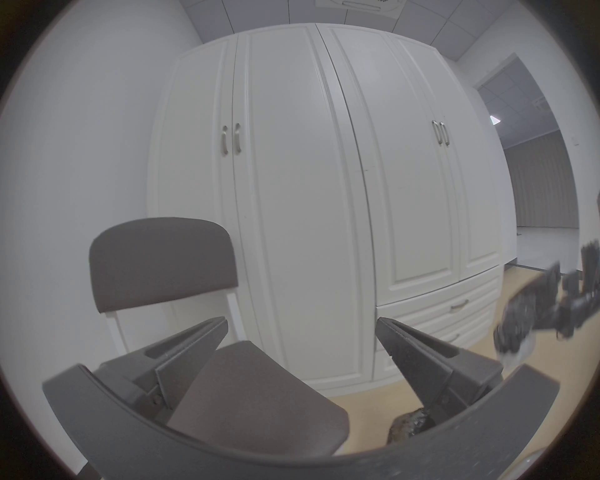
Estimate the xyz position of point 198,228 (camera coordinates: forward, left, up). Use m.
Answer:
(0.388, 0.267, 0.031)

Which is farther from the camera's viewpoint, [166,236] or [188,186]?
[188,186]

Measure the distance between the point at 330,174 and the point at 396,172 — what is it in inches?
8.81

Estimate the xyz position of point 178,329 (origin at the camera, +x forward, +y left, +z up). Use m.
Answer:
(0.507, 0.486, -0.357)

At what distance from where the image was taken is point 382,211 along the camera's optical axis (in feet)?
1.534

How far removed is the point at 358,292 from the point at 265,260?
1.008 ft

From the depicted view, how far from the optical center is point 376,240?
1.553 ft

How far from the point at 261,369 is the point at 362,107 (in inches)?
32.34

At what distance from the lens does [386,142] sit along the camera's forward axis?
1.487 ft

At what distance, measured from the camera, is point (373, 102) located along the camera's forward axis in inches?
17.43

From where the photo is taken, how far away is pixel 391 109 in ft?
1.453

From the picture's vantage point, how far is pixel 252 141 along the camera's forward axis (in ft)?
1.512

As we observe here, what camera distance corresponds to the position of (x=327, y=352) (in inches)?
19.65

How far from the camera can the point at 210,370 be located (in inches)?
11.01

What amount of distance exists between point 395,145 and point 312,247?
17.72 inches

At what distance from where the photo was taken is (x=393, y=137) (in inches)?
17.74

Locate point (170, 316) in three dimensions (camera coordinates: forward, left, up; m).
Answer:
(0.505, 0.513, -0.303)

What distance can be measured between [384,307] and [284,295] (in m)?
0.333

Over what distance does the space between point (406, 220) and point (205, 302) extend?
0.734 m

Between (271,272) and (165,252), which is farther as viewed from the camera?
(271,272)
